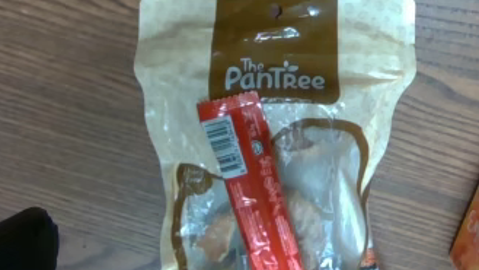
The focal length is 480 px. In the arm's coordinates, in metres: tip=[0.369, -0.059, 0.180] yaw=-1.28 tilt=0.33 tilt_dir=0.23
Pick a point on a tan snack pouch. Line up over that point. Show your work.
Tan snack pouch: at (274, 97)
Going straight down, the gripper lands at: (292, 92)
Gap right in the picture ≈ -0.009 m
Gap up in the picture ≈ -0.002 m
Picture right, in the arm's axes = (cos(yaw), sin(yaw)) = (cos(-1.28), sin(-1.28)) = (0.287, -0.958)
Picture up, in the arm's axes = (-sin(yaw), cos(yaw)) = (0.958, 0.287)
Move = gap right * picture right + gap up * picture up = -0.009 * (0.287, -0.958) + (-0.002) * (0.958, 0.287) = (-0.004, 0.008) m
New position = tip + move = (0.369, -0.059) + (-0.004, 0.008) = (0.365, -0.051) m
Distance to move = sqrt((-0.004)^2 + 0.008^2) = 0.009 m
Lined up already (within 0.02 m)? 0.009 < 0.02, so yes
